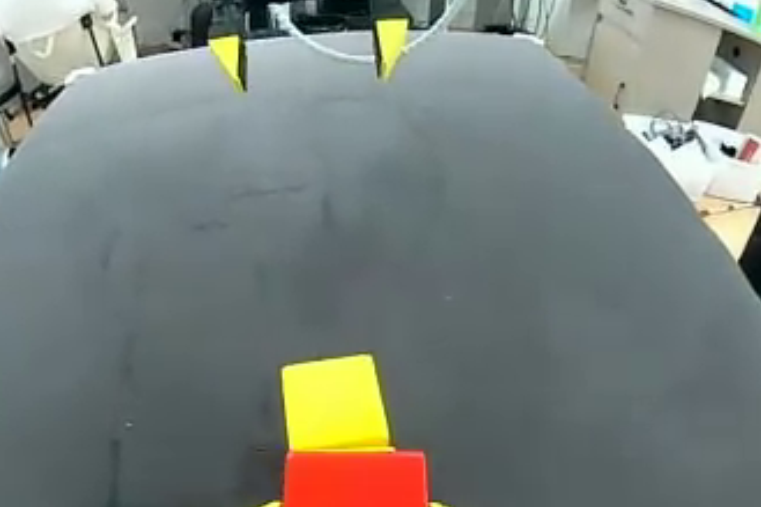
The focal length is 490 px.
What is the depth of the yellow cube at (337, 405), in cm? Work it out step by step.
True span ≈ 3.1 cm
Endpoints: (284, 412), (381, 400)
Span in the image = √((381 - 284)² + (412 - 400)²) = 98 px
Distance = focal length · true span / span in the image = 490 · 3.1 / 98 = 15.5 cm
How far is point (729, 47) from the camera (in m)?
1.515
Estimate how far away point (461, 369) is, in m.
0.263
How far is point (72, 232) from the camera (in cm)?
34.0
